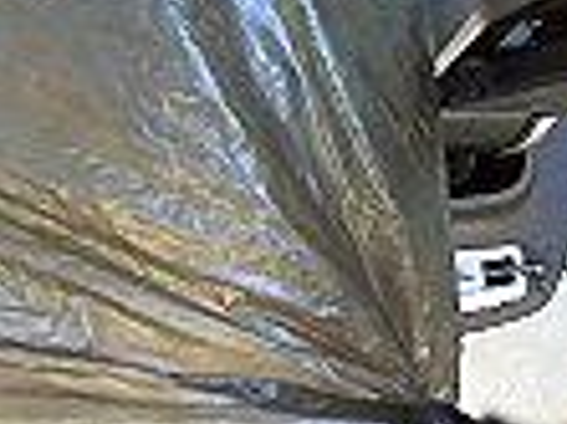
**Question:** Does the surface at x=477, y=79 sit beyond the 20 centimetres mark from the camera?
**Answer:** Yes.

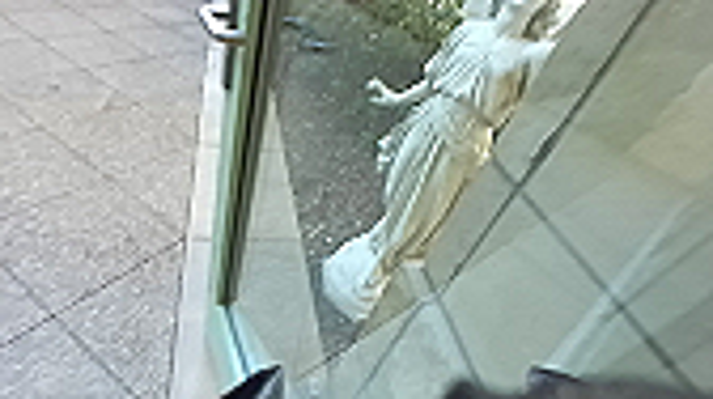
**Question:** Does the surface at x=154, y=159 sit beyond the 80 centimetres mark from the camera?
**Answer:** Yes.

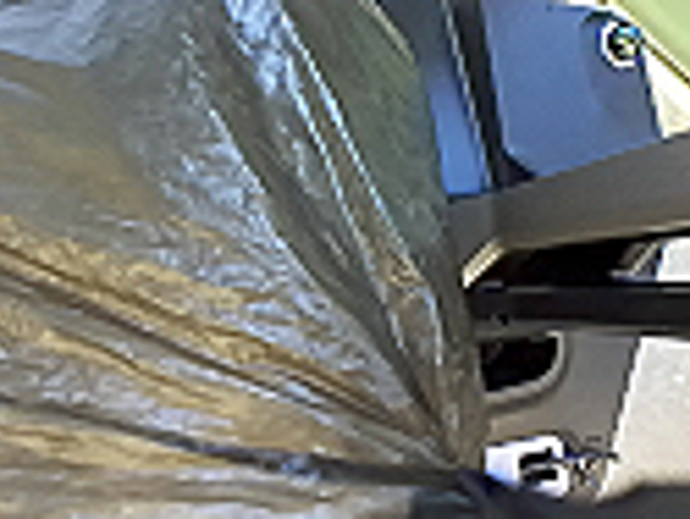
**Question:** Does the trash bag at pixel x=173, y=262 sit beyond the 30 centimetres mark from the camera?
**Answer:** No.

